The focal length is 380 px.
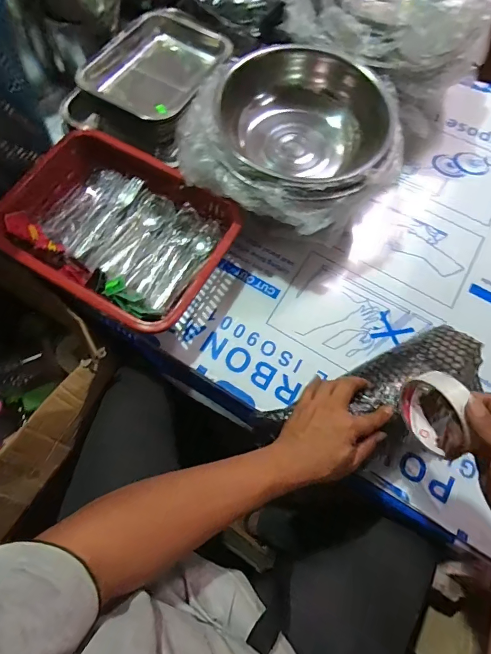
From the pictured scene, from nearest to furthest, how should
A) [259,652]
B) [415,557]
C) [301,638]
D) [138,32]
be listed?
[259,652]
[301,638]
[415,557]
[138,32]

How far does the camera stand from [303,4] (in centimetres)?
62.4

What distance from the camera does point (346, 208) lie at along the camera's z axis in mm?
552

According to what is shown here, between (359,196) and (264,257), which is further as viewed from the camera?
(264,257)

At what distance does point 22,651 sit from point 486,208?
2.708ft

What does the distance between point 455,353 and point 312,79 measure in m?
0.426

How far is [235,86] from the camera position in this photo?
1.853ft

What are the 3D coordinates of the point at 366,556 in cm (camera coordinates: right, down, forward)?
(16.5, 31.4, 55.0)

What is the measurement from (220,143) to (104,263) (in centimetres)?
26.1

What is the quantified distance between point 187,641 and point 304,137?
2.129 feet

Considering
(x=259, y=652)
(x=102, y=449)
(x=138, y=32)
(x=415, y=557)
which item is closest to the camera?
(x=259, y=652)

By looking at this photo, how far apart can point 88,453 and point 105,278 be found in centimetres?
25.5

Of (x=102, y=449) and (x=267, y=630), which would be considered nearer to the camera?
(x=267, y=630)

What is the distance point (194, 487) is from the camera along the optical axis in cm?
36.3

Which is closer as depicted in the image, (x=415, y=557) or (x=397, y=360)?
(x=397, y=360)

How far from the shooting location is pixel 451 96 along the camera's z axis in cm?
75.4

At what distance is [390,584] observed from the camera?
1.807 ft

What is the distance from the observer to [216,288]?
63.0 cm

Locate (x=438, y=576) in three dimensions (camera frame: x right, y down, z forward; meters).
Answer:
(0.286, 0.371, 0.601)

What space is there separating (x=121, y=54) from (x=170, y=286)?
0.444 m

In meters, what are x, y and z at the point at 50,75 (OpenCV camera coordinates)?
(-0.396, -0.513, 0.740)

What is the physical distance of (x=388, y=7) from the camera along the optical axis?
0.558 meters

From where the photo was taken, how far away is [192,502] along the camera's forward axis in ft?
1.168
